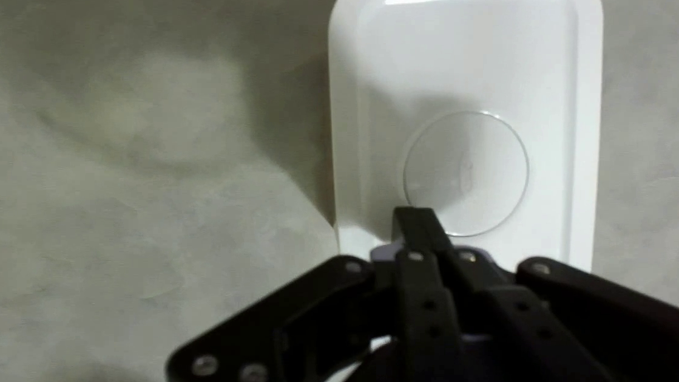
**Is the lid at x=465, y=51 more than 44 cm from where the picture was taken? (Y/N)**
N

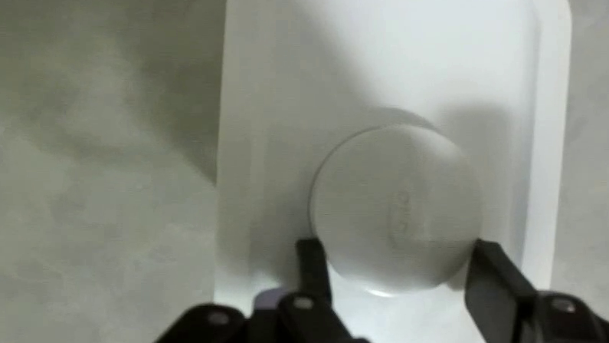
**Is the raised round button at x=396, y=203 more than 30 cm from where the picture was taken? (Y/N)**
N

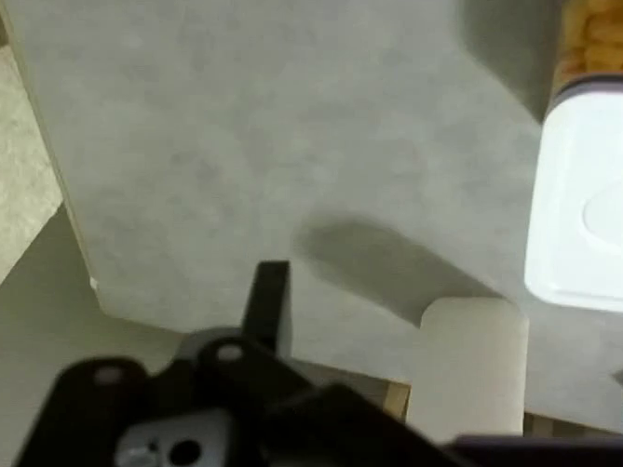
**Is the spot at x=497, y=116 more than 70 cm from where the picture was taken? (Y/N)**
N

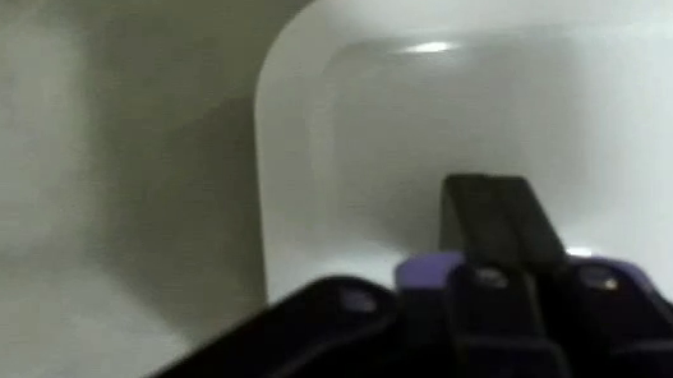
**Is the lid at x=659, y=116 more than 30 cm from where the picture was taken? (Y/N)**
N

